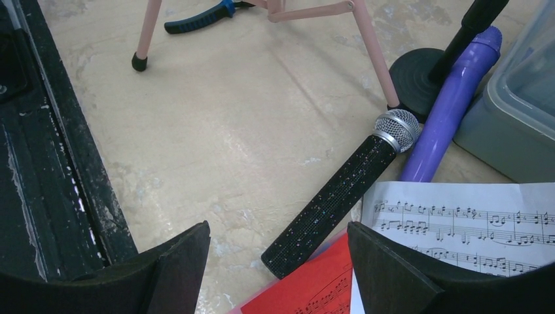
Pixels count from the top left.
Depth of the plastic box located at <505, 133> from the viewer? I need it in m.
Somewhere near 0.267 m.
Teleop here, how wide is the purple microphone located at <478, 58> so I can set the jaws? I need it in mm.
I'd estimate 33 mm.
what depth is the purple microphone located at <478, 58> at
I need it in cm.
31.9 cm or so.
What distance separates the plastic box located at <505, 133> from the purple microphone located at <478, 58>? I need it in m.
0.105 m
